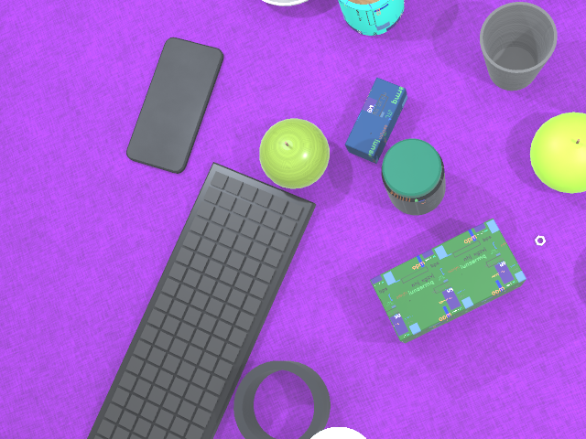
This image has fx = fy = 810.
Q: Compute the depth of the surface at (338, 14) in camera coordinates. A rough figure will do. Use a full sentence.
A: The camera sees the surface at (338, 14) at a depth of 95 cm.
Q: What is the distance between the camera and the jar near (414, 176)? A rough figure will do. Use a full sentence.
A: The z-distance from the camera to the jar near (414, 176) is 80 cm.
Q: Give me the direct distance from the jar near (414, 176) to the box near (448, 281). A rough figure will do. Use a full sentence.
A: The box near (448, 281) lies at a distance from the jar near (414, 176) of about 11 cm.
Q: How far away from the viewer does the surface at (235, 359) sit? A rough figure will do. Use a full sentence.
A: The surface at (235, 359) appears at a camera distance of 89 cm.
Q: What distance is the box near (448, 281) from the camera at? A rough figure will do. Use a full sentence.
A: The distance from the camera to the box near (448, 281) is 80 cm.
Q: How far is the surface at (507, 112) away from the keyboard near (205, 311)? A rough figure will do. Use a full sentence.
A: The direct distance between the surface at (507, 112) and the keyboard near (205, 311) works out to 40 cm.
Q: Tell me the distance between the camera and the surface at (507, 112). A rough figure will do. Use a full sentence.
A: From the viewpoint of this photo, the surface at (507, 112) is 89 cm away.
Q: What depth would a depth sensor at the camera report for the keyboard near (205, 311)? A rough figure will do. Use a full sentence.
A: The distance between the lens and the keyboard near (205, 311) is 91 cm.
